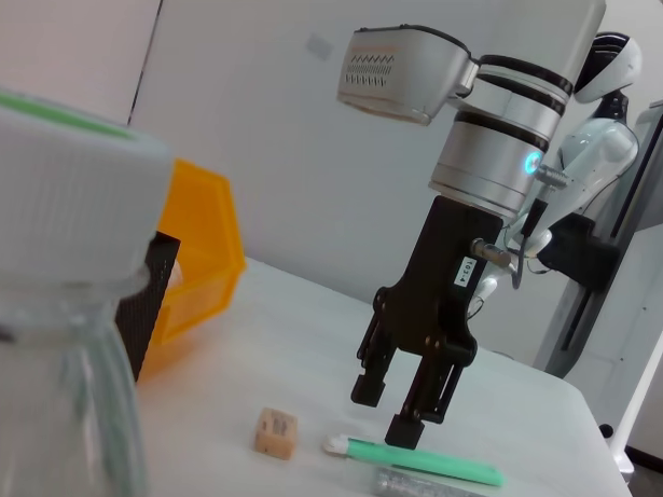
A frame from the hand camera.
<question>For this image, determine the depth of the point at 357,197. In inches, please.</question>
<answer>31.3 in.</answer>
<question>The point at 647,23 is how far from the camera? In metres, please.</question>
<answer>2.202 m.</answer>
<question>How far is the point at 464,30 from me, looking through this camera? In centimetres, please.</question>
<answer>74.7 cm.</answer>
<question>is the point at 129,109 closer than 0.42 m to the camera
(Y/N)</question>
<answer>N.</answer>
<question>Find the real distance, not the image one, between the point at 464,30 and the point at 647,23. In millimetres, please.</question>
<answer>1781 mm.</answer>
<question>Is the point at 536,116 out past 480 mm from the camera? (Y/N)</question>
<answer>N.</answer>
